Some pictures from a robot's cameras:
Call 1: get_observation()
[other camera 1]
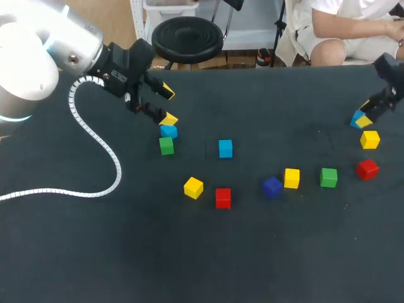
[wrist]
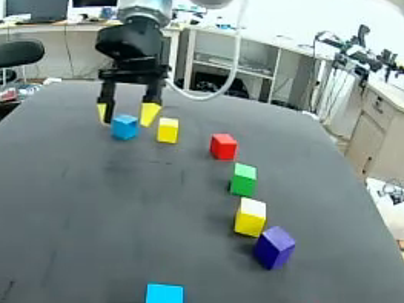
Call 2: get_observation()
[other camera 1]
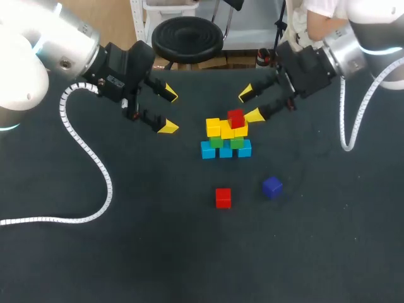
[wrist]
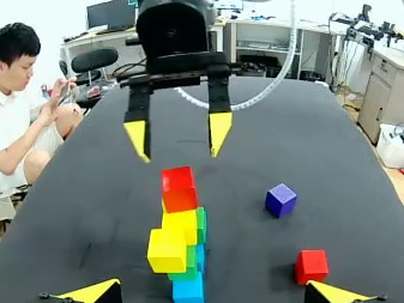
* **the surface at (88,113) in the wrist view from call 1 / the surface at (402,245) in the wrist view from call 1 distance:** 6.7 ft
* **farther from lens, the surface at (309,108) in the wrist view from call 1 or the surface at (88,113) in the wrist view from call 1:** The surface at (309,108) in the wrist view from call 1
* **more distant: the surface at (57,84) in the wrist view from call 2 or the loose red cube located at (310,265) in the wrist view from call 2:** The surface at (57,84) in the wrist view from call 2
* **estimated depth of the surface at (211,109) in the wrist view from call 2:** 0.8 ft
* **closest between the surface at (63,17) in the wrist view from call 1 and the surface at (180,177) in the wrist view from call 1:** The surface at (180,177) in the wrist view from call 1
